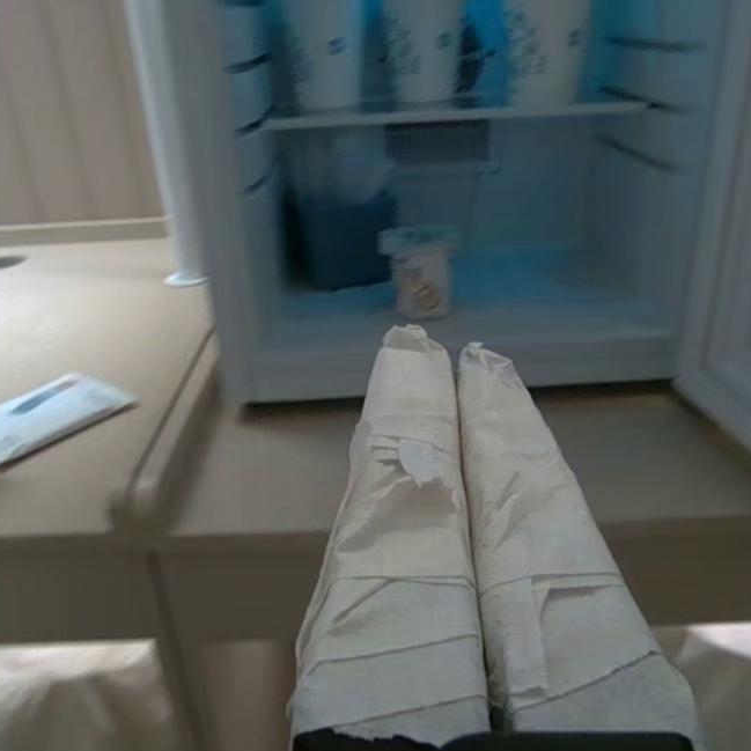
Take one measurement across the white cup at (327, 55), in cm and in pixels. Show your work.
Physical size: about 5.9 cm
Edges: (287, 55), (361, 55)
Size in pixels = 361 - 287 = 74 px
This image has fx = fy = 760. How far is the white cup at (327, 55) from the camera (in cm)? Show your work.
Depth = focal length * physical size / size in pixels = 760 * 5.9 / 74 = 60.6 cm
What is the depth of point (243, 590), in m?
0.494
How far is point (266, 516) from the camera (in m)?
0.478
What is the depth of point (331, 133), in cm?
64.1
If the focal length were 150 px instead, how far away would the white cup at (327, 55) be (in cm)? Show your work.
Depth = focal length * physical size / size in pixels = 150 * 5.9 / 74 = 12.0 cm
